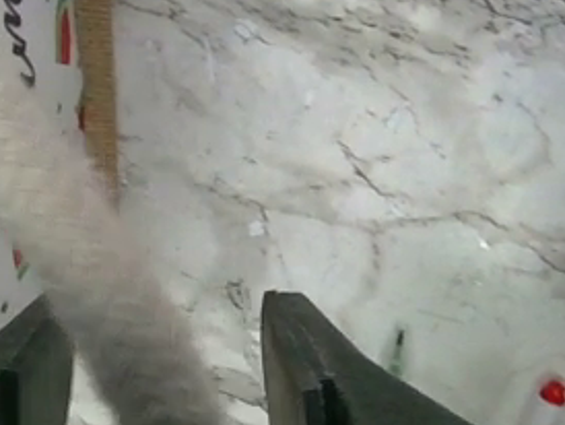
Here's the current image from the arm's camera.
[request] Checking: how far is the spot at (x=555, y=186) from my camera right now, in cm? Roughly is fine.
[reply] Approximately 28 centimeters
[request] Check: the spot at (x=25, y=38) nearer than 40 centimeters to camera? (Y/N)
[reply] Y
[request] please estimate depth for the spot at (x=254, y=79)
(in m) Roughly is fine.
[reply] Approximately 0.28 meters
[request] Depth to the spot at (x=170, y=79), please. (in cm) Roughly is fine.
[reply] Approximately 29 centimeters
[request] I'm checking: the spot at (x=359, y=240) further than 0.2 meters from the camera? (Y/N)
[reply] Y
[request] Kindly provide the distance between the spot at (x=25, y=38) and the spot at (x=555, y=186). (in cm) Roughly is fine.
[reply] Approximately 18 centimeters
